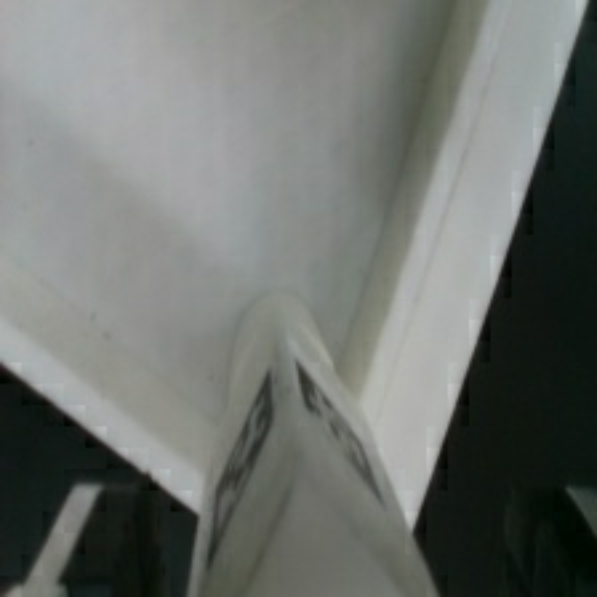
1. which of point (555, 139) and point (102, 390) does the camera see from farther away
Use a full sentence.
Measured from the camera, the farther of point (555, 139) and point (102, 390) is point (555, 139).
2. Tell me the distance between point (102, 390) and point (262, 107). Use a full sentence.
The Euclidean distance from point (102, 390) to point (262, 107) measures 0.068 metres.
3. What is the distance between point (307, 99) and point (555, 139), measured point to point? Use a full sentence.
The distance separating point (307, 99) and point (555, 139) is roughly 0.092 metres.
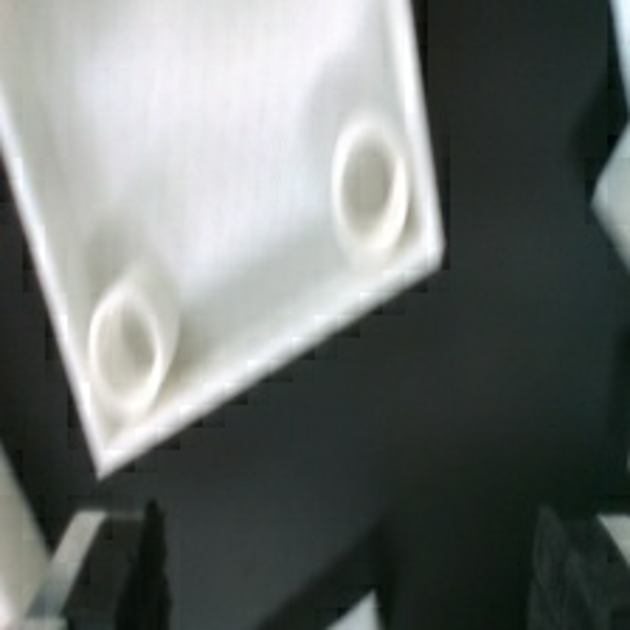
4. Tell me the distance between point (187, 119) and point (544, 237). Use a full sentence.
The Euclidean distance from point (187, 119) to point (544, 237) measures 0.176 metres.
5. What is the distance between point (111, 437) and point (125, 130), measured point to point? Use a full sentence.
The distance separating point (111, 437) and point (125, 130) is roughly 0.080 metres.
